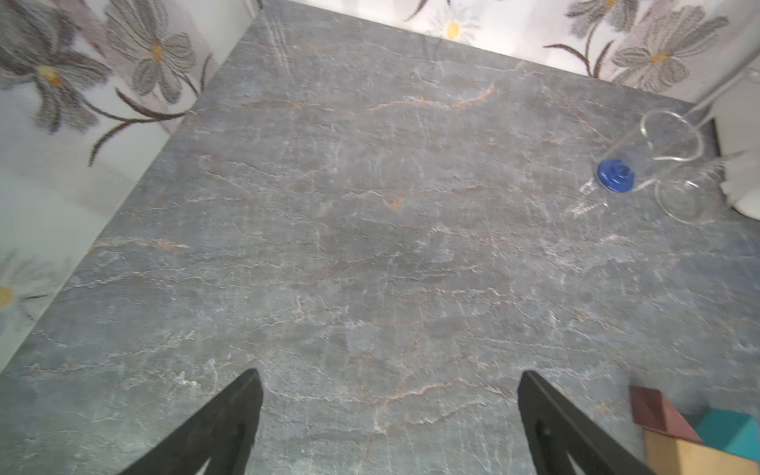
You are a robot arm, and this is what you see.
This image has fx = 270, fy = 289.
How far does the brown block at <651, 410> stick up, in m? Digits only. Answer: 0.03
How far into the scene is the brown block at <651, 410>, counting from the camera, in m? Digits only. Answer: 0.22
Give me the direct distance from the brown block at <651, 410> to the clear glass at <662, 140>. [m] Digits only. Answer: 0.23
